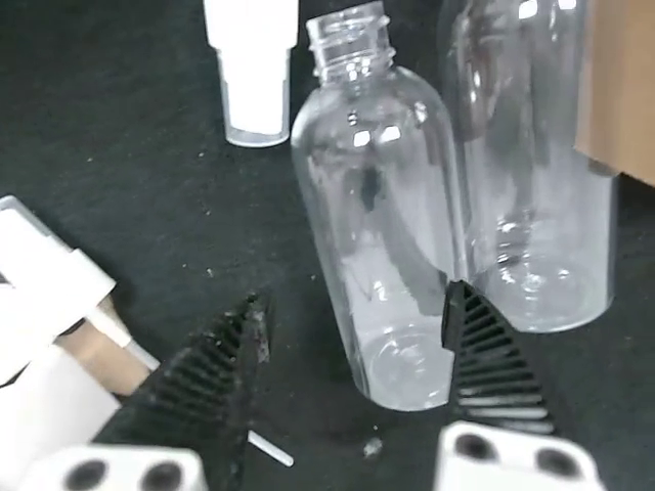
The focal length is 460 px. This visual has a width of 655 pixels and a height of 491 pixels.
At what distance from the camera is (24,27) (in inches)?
4.97

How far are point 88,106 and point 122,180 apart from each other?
0.075ft

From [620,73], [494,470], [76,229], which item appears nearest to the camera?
[494,470]

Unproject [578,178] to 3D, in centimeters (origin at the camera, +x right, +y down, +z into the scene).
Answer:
(6.6, -1.6, 12.1)

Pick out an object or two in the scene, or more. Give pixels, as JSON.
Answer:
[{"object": "uncapped bottle", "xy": [379, 183]}, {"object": "uncapped bottles", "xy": [379, 224]}]

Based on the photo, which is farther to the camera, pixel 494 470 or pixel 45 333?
pixel 45 333

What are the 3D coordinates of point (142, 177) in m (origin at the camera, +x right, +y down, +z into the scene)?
(-0.055, -0.020, 0.145)

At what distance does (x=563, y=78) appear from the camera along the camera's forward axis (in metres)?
0.111

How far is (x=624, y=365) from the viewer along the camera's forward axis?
0.184 meters

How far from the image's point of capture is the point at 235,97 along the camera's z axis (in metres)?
0.121

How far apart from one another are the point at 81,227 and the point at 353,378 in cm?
10.5

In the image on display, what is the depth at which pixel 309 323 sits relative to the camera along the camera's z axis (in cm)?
16.9

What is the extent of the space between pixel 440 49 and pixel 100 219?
0.116 m

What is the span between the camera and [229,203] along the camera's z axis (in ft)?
0.489

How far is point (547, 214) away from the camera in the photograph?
4.94 inches

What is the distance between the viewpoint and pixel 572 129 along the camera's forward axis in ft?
0.381

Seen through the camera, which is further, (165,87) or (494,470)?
(165,87)

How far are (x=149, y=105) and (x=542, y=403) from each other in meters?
0.125
